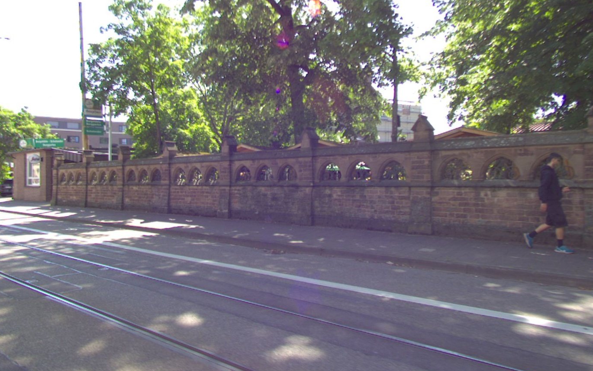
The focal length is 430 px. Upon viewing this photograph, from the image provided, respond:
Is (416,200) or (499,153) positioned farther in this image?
(416,200)

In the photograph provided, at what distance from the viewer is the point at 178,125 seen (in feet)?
70.9

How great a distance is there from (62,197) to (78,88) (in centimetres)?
688

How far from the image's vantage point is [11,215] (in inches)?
826

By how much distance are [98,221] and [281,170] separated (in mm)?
8365

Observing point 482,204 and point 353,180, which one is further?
point 353,180

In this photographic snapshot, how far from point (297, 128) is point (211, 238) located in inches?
284

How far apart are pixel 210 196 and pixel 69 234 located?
4.80 m

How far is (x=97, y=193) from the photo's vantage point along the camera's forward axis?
20648 millimetres

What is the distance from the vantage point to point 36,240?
11189 millimetres

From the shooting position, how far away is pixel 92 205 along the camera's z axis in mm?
20948

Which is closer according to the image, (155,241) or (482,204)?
(482,204)

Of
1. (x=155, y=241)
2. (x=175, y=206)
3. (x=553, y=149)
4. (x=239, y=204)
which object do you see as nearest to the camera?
(x=553, y=149)

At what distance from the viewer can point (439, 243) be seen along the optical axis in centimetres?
979

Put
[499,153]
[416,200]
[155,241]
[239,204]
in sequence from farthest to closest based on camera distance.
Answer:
1. [239,204]
2. [155,241]
3. [416,200]
4. [499,153]

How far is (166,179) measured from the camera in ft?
56.0

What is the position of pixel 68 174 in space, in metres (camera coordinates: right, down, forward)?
(-12.42, -0.61, 22.68)

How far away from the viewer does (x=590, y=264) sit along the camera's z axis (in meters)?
7.78

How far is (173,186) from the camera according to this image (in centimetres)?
1691

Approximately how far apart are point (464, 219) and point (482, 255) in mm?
1731

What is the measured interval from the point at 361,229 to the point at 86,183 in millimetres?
15644

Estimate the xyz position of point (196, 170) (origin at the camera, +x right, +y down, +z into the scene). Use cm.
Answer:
(-379, -55, 1613)

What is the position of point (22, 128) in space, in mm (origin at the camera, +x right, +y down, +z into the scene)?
(-26134, -5256, 39451)
